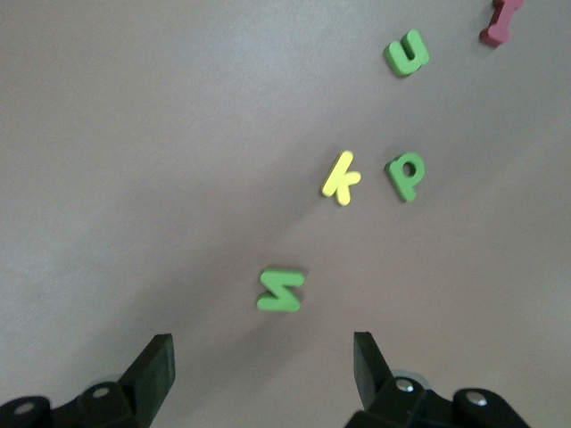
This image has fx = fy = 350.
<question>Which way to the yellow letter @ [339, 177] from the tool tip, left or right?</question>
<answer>Right.</answer>
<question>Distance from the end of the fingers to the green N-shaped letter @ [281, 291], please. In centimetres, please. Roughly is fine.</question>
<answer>9 cm.</answer>
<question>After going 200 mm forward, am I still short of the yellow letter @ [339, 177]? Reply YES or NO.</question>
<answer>NO.</answer>
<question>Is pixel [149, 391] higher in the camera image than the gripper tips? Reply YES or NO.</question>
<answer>NO.</answer>
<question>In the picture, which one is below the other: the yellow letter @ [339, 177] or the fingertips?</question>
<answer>The fingertips.</answer>
